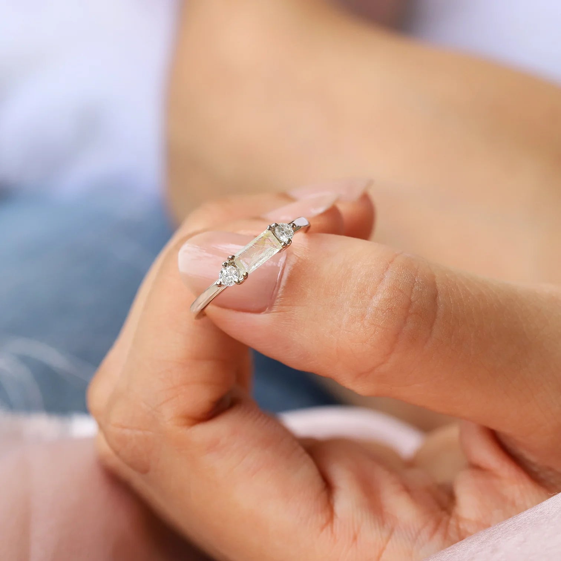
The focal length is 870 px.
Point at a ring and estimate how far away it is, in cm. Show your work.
Location: (250, 259)
Opposite edges: (190, 308), (302, 216)
Size in the image = sqrt((302 - 190)^2 + (308 - 216)^2) = 145 px
Actual size: about 1.9 cm
Distance from the camera = focal length * actual size / size in the image = 870 * 1.9 / 145 = 11.4 cm
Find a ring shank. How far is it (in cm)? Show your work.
Location: (218, 289)
Opposite edges: (191, 312), (305, 219)
Size in the image = sqrt((305 - 191)^2 + (312 - 219)^2) = 147 px
Actual size: about 2.0 cm
Distance from the camera = focal length * actual size / size in the image = 870 * 2.0 / 147 = 11.8 cm
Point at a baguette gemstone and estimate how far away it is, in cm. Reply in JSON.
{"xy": [257, 252], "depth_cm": 11.5}
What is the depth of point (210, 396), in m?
0.13
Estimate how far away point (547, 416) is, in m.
0.12
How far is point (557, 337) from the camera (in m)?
0.12
